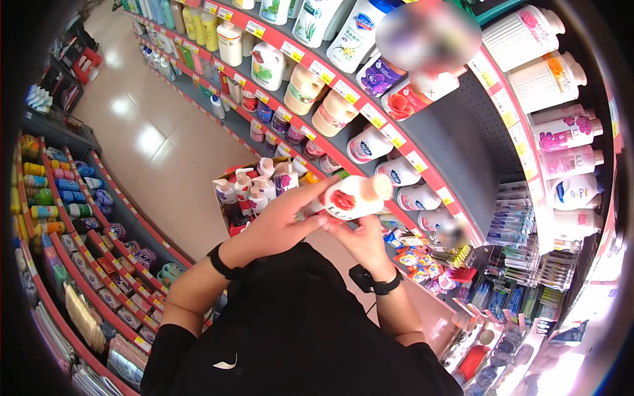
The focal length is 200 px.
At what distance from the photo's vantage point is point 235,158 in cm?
122.1

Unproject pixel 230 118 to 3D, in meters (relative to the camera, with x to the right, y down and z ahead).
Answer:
(-0.590, -0.529, 1.159)

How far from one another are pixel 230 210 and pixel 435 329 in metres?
2.87

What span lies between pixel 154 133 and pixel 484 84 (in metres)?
1.87

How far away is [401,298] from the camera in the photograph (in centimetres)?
34.4

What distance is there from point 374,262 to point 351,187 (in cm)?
16.0

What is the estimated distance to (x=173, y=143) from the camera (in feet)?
3.91

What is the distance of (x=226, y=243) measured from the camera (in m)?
0.28

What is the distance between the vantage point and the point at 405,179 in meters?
0.62

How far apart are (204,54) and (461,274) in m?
2.14

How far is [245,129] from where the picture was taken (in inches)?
46.59

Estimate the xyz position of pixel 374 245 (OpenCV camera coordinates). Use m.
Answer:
(0.091, 0.079, 0.330)

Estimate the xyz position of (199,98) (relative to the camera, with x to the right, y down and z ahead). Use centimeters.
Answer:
(-82.6, -68.4, 107.4)

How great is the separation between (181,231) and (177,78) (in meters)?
1.16

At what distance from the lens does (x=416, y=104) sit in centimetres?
34.0

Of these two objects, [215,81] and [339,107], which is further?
[215,81]

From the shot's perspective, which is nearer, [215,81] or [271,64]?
[271,64]

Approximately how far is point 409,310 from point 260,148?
119.3 centimetres

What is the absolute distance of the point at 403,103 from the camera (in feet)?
1.17

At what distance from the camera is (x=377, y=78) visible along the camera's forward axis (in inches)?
13.55
